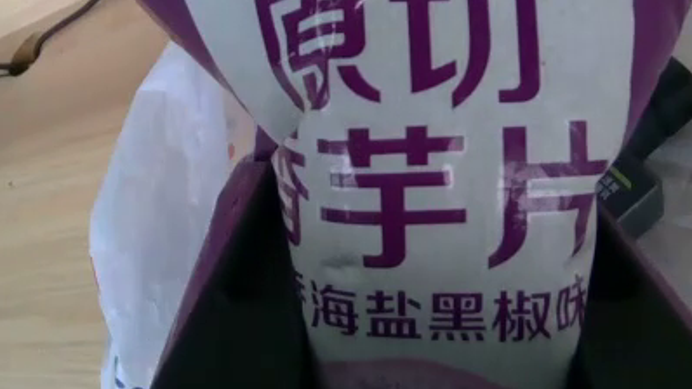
- How far apart, point to point, are the spot at pixel (534, 56) and the spot at pixel (86, 283) in millimetres?
- The spot at pixel (534, 56) and the spot at pixel (86, 283) are 333mm apart.
- Give a pixel on the chip bag, and its distance along the optical axis in millimetres.
- (407, 101), 62mm
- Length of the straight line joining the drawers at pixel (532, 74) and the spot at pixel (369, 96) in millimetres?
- I can't tell, because I don't see any drawers.
